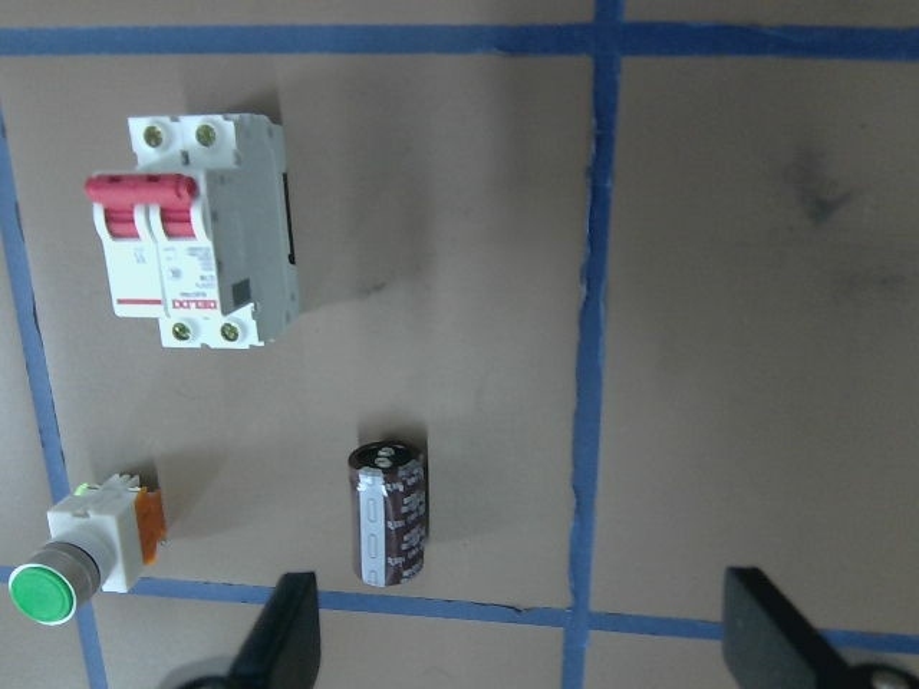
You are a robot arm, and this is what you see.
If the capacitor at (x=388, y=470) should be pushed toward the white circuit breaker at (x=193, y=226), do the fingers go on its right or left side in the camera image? Right.
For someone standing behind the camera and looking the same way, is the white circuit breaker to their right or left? Left.
